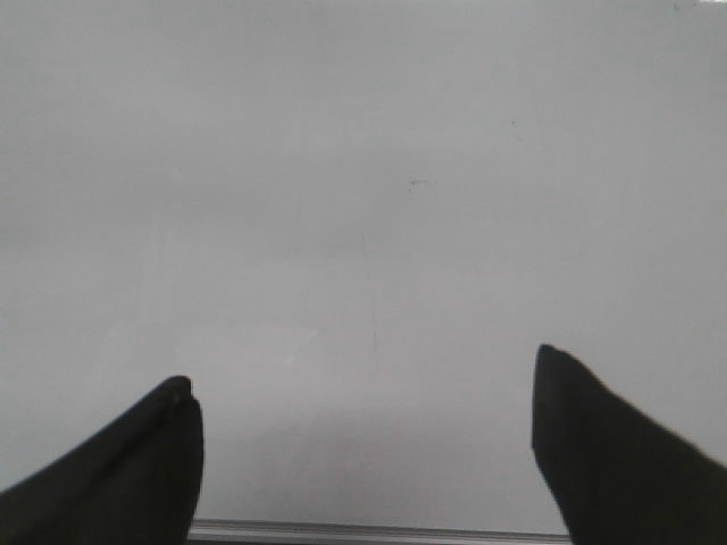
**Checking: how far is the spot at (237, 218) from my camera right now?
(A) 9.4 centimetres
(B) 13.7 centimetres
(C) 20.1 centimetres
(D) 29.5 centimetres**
(D) 29.5 centimetres

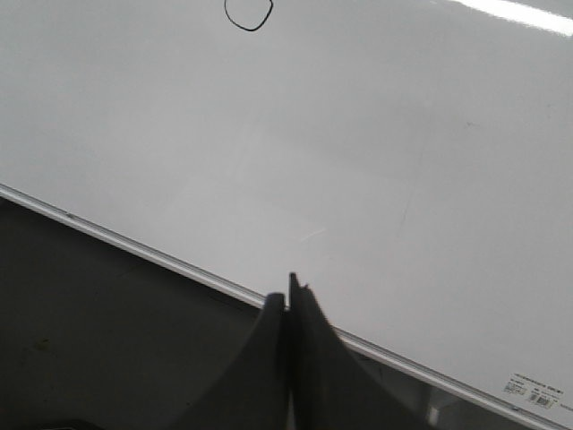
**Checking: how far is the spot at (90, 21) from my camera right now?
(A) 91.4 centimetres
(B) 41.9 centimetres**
(B) 41.9 centimetres

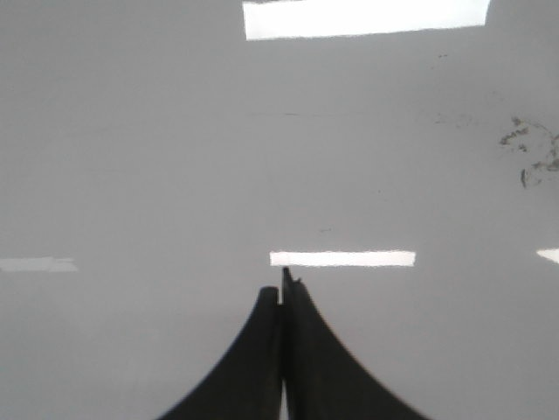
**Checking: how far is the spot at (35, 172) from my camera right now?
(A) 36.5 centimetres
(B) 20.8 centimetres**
(A) 36.5 centimetres

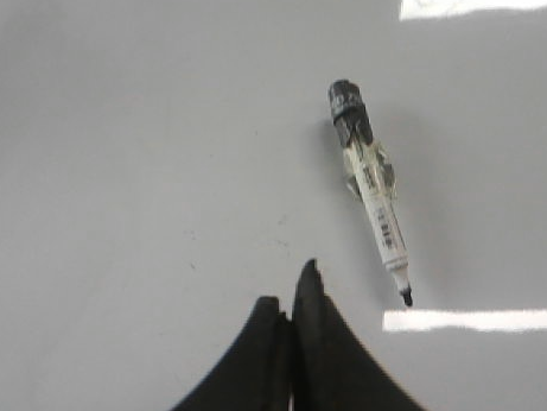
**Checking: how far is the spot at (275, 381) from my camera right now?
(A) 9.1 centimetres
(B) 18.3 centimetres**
(A) 9.1 centimetres

